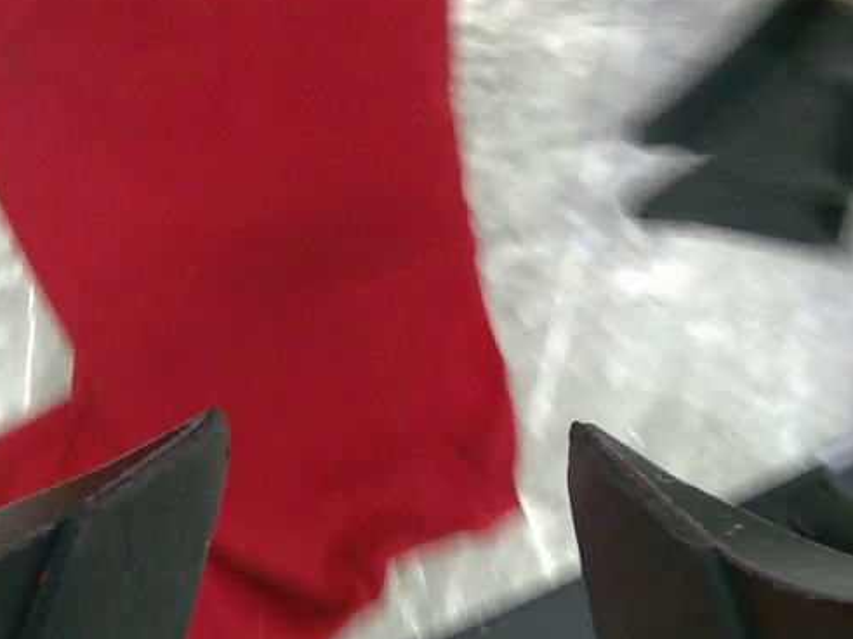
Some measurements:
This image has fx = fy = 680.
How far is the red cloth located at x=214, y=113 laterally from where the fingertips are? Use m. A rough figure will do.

Left by 0.08 m.

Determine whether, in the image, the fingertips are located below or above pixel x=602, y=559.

Above.

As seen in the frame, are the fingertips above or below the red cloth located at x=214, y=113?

Below.

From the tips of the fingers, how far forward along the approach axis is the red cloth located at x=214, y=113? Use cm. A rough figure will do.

16 cm.

